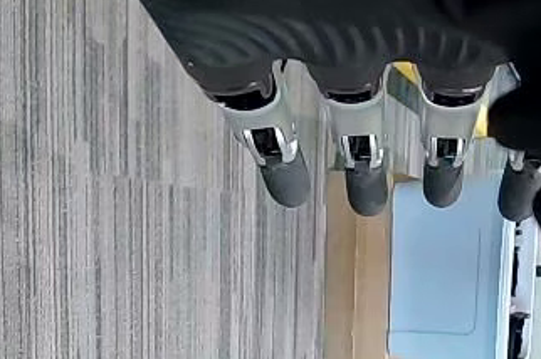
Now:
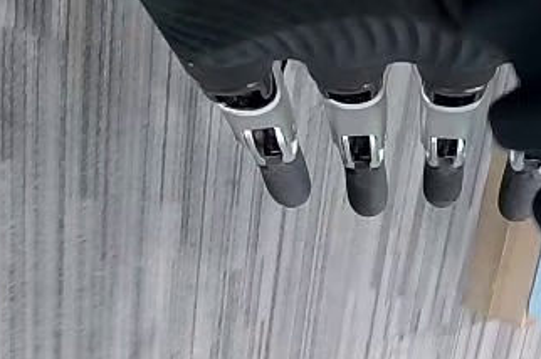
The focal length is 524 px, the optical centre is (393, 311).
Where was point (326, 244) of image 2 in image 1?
[157, 322]
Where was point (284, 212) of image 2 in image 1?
[100, 292]
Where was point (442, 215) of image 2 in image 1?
[287, 271]
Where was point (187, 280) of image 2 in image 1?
out of view
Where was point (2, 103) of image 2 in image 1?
out of view
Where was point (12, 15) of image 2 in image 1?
out of view
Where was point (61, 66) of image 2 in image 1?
out of view
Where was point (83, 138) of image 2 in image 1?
out of view
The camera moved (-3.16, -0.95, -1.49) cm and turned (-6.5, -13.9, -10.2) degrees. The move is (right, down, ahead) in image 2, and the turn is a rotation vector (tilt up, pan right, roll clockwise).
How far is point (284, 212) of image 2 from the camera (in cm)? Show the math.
Same point in image 1: (100, 292)
Lens distortion: small
Without the rotation = (100, 292) rotated by (6.5, 13.9, 10.2) degrees = (258, 200)
Shift in x = 258 − 284 = -26 px
Pixels from centre = 258 − 393 = -135 px
Depth = (focal length × move right − pixels from centre × move ahead) ÷ shift = (524 × (-3.16) − (-135) × (-1.49)) ÷ (-26) = (-1655.84 − 201.15) ÷ (-26) = -1856.99 ÷ (-26) = 71.4 cm
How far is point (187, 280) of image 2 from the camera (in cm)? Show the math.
Same point in image 1: out of view, so can't triangulate
Depth by eye ≈ 64.7 cm
